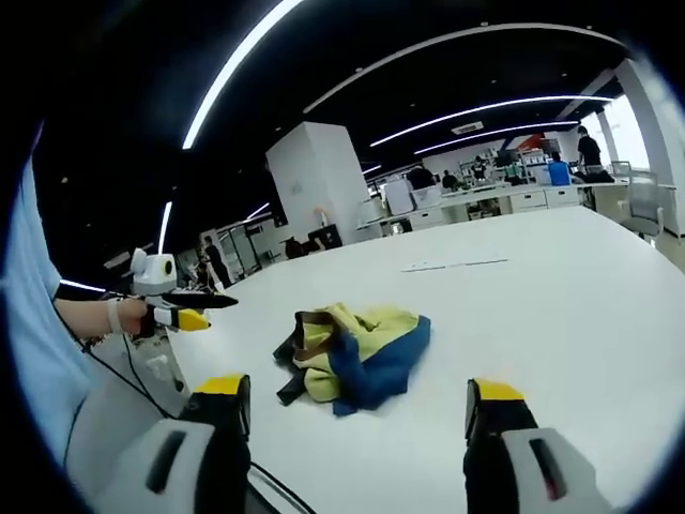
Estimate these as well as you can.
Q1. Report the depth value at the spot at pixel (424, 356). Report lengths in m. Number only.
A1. 0.269

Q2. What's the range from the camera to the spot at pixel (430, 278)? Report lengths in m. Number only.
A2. 0.504

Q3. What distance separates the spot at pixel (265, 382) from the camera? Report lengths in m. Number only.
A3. 0.312

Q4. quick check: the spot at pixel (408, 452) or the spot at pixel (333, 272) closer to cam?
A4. spot at pixel (408, 452)

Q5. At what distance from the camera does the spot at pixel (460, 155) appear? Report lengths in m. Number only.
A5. 5.159

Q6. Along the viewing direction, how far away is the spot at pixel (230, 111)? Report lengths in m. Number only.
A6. 1.851

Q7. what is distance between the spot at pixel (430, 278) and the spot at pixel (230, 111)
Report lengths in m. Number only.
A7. 2.891

